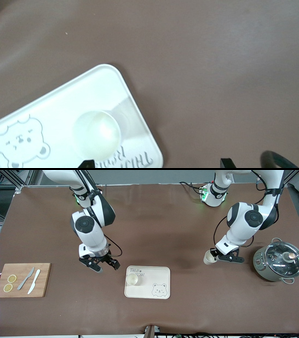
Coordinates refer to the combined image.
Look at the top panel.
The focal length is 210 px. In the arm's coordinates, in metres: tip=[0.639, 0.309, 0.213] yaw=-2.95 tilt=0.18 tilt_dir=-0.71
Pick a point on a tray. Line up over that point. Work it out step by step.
Tray: at (61, 111)
Going straight down, the gripper lands at: (178, 121)
Offset right in the image ≈ -0.217 m
Offset up in the image ≈ 0.019 m
Image right, in the arm's axes = (cos(yaw), sin(yaw)) = (cos(-2.95), sin(-2.95)) = (-0.982, -0.190)
Image up, in the arm's axes = (-sin(yaw), cos(yaw)) = (0.190, -0.982)
Move = offset right · image right + offset up · image up = -0.217 · (-0.982, -0.190) + 0.019 · (0.190, -0.982) = (0.217, 0.023) m
Goal = tip + move = (0.639, 0.309) + (0.217, 0.023) = (0.856, 0.332) m
Distance to move = √(0.217² + 0.023²) = 0.218 m
Lined up before moving (within 0.02 m)? 0.218 ≥ 0.02, so no
